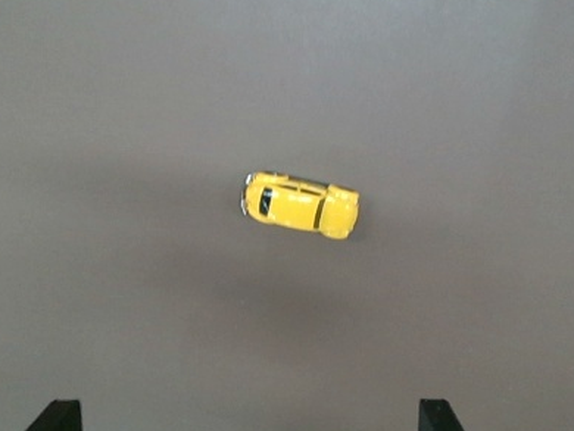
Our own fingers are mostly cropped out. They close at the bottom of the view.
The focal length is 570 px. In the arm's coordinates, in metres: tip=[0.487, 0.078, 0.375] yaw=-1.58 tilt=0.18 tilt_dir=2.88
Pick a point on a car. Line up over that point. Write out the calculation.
Car: pixel (302, 205)
Where the gripper would land: (294, 157)
Error right in the picture ≈ 0.007 m
Error up in the picture ≈ -0.037 m
Picture right, in the arm's axes = (cos(yaw), sin(yaw)) = (cos(-1.58), sin(-1.58)) = (-0.009, -1.000)
Picture up, in the arm's axes = (-sin(yaw), cos(yaw)) = (1.000, -0.009)
Move = error right * picture right + error up * picture up = 0.007 * (-0.009, -1.000) + (-0.037) * (1.000, -0.009) = (-0.037, -0.007) m
Target = tip + move = (0.487, 0.078) + (-0.037, -0.007) = (0.450, 0.071) m
Length of the move = sqrt((-0.037)^2 + (-0.007)^2) = 0.038 m
Lined up before moving (within 0.02 m)? 0.038 >= 0.02, so no
